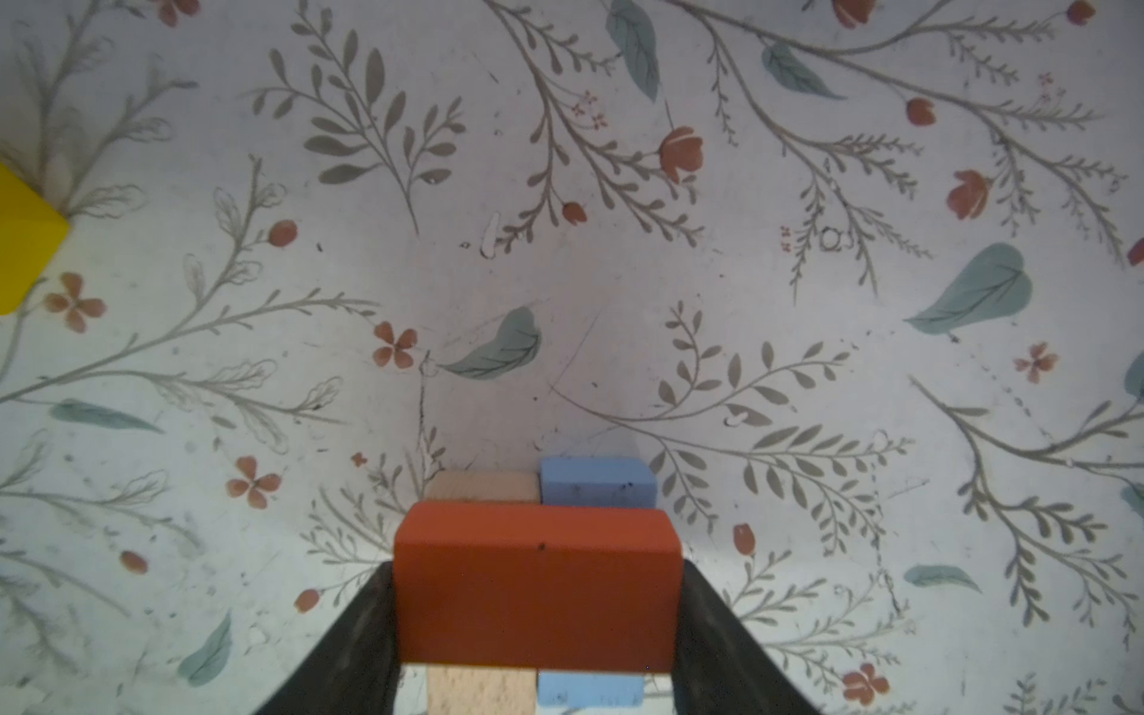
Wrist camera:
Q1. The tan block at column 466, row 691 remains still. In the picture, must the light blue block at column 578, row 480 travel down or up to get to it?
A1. Down.

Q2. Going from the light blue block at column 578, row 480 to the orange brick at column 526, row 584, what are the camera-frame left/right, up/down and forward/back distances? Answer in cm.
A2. 1.2 centimetres to the left, 1.5 centimetres down, 1.6 centimetres back.

